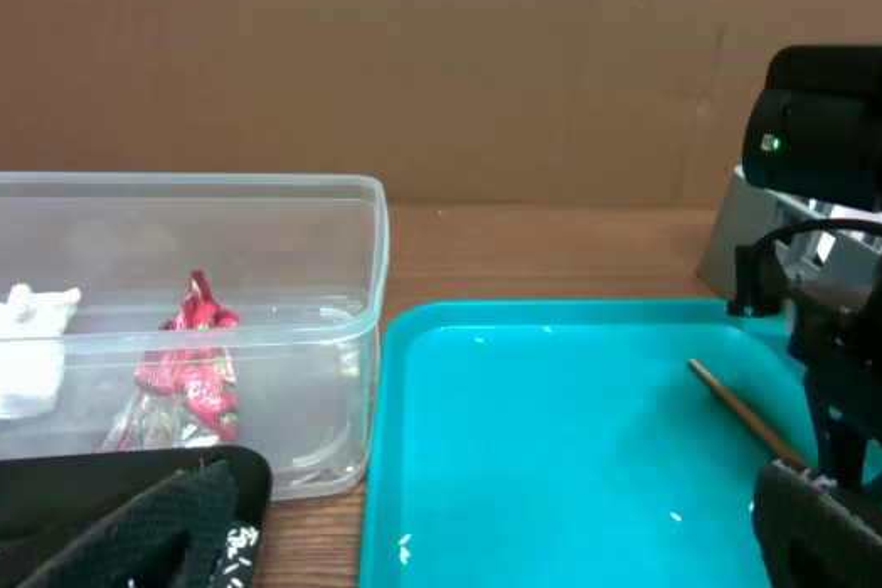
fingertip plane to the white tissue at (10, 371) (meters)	0.11
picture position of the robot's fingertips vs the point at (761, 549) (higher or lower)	higher
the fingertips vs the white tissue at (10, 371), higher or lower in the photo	lower
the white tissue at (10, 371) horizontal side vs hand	left
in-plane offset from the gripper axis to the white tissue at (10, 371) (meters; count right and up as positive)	(-0.19, -0.05)
